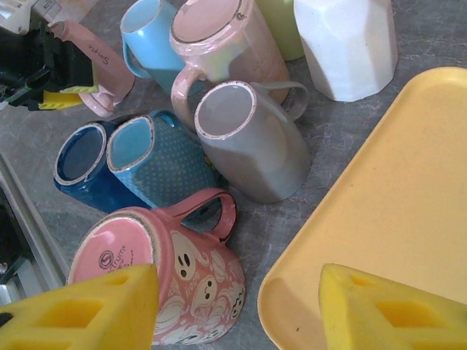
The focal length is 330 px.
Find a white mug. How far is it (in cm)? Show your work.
Position in the image: (346, 22)
Edge pixels: (301, 38), (392, 15)
Apparent size = √((392 - 301)² + (38 - 15)²) = 94 px
Real size ≈ 7.4 cm
Distance = focal length · real size / apparent size = 330 · 7.4 / 94 = 26.0 cm
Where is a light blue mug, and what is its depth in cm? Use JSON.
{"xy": [151, 34], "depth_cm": 35.4}
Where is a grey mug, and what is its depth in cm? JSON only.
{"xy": [248, 141], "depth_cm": 24.1}
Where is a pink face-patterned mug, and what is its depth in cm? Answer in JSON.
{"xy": [194, 279], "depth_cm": 21.9}
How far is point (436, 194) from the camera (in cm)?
25.3
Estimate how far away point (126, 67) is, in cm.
47.2
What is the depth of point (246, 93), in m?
0.25
